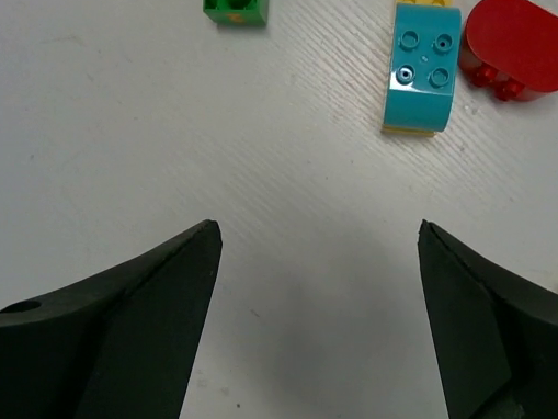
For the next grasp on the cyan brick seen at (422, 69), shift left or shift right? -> right
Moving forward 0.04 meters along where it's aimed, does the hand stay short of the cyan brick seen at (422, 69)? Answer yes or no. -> yes
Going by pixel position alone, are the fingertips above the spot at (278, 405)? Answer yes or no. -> yes
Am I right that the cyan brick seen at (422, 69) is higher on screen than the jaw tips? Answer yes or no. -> yes
